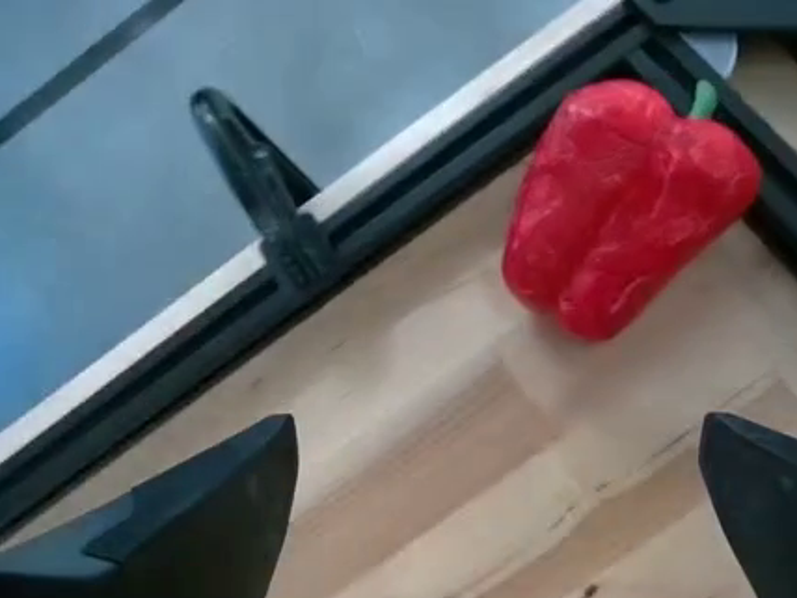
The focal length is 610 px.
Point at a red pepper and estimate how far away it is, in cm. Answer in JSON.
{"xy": [630, 177], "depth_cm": 17.5}
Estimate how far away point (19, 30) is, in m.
1.43
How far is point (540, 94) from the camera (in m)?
0.24
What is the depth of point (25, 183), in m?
1.35
